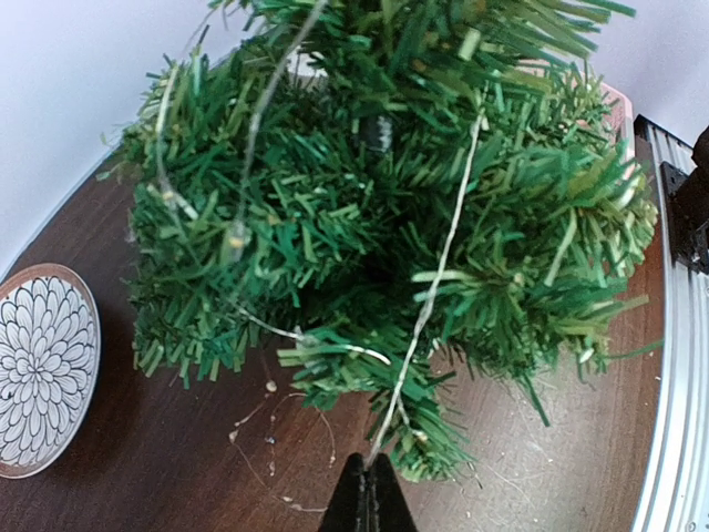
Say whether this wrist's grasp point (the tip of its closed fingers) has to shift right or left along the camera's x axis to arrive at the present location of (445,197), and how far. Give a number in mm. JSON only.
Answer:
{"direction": "right", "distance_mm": 23}

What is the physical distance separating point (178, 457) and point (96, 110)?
45.1cm

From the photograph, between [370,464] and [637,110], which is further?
[637,110]

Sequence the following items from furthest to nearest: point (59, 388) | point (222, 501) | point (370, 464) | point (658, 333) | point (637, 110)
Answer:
point (637, 110) → point (658, 333) → point (59, 388) → point (222, 501) → point (370, 464)

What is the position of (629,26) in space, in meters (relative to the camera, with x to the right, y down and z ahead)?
(0.413, -0.391, 0.388)

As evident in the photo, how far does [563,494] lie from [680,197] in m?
0.409

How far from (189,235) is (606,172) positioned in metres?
0.117

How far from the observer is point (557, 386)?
10.96 inches

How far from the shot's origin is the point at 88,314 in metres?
0.269

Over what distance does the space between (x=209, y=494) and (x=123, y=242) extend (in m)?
0.265

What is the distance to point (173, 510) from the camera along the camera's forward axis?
0.220 m

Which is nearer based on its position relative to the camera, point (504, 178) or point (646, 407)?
point (504, 178)

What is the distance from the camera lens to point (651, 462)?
0.782ft

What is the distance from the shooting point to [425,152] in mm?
107

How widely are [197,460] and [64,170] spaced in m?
0.417

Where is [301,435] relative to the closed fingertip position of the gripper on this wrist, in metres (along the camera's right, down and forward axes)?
(-0.047, 0.064, 0.164)

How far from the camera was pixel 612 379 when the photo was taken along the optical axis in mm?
280

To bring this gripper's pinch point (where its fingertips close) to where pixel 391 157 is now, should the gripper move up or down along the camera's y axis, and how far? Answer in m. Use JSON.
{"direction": "up", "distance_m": 0.089}

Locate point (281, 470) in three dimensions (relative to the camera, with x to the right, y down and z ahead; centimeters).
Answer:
(-6.0, 14.1, 24.3)

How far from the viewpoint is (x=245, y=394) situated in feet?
0.887

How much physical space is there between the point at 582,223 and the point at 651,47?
24.00 inches

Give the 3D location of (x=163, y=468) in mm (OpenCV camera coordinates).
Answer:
(-156, 148, 236)

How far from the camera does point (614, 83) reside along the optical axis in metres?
0.480

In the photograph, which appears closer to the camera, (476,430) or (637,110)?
(476,430)

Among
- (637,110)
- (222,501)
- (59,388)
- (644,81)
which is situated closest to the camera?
(222,501)

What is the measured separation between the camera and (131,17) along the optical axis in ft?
1.163

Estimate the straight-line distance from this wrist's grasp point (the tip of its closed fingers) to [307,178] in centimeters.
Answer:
8.4
